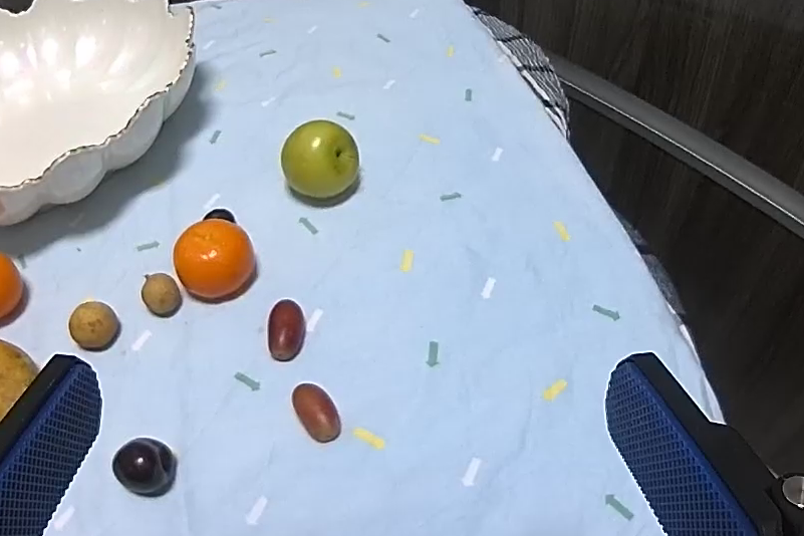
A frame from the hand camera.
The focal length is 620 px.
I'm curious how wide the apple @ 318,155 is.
The apple @ 318,155: about 4.7 cm.
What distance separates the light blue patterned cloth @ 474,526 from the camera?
About 23.0 cm.
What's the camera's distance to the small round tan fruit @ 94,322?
The small round tan fruit @ 94,322 sits about 30.5 cm away.
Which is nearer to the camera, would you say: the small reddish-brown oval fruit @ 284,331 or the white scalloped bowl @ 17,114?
The small reddish-brown oval fruit is nearer.
